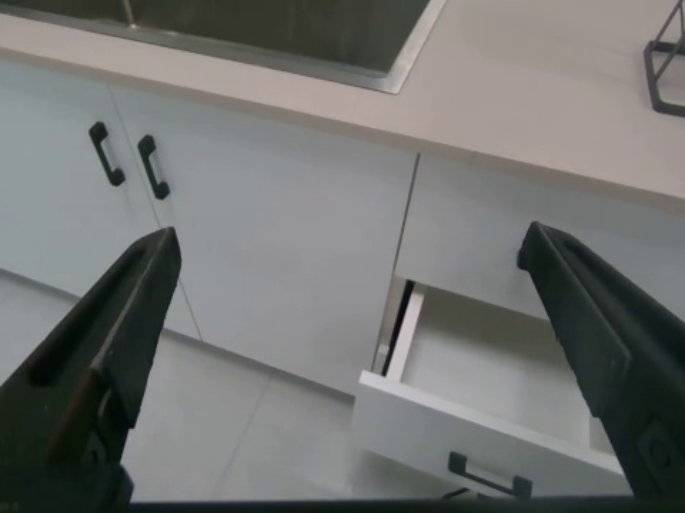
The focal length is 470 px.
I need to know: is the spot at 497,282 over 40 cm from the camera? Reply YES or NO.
YES
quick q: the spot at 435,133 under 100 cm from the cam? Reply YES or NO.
YES
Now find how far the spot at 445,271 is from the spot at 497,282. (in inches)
Around 2.5 in, point to point.
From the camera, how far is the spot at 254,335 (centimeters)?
Approximately 89.2 cm.
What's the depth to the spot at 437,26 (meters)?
Depth: 0.612 m.
